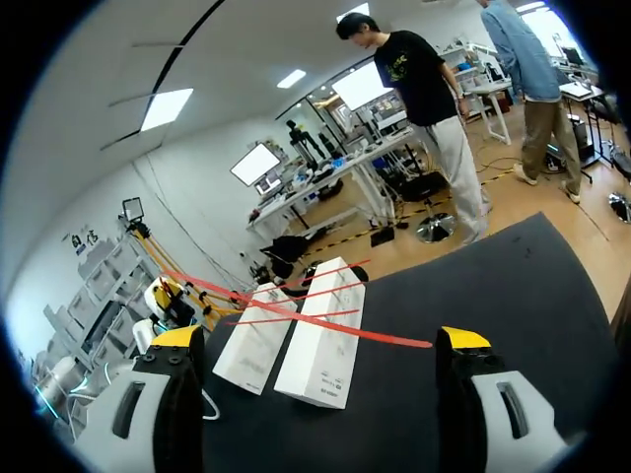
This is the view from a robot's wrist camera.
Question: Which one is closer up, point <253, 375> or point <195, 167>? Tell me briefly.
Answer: point <253, 375>

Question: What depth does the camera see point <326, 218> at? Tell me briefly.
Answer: That's 3.26 m.

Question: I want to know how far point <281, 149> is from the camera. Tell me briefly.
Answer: Roughly 4.90 m.

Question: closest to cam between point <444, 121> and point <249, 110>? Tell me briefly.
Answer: Looks like point <444, 121>.

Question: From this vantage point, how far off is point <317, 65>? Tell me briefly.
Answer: Around 3.50 m.

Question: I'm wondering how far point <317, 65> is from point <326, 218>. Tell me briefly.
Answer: approx 3.68 m

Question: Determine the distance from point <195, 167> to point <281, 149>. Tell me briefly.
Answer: Roughly 2.63 m in a straight line.

